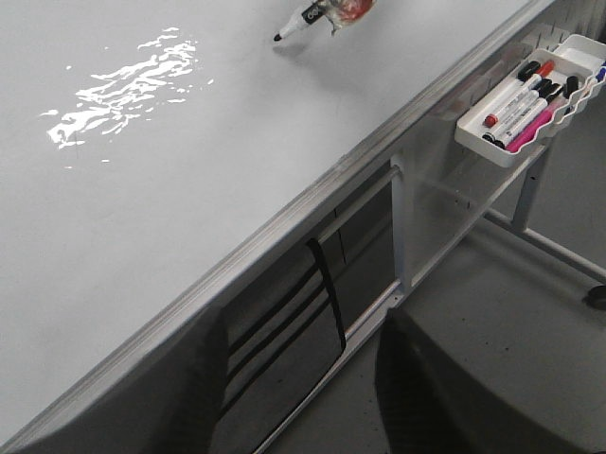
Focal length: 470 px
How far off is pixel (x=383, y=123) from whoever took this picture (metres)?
0.416

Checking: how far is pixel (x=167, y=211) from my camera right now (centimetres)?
32.9

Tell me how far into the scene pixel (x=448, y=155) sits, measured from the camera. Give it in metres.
0.625

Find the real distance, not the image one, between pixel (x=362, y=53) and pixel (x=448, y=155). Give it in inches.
10.9

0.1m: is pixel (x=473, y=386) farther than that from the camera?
no

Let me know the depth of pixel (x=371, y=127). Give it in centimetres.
41.0

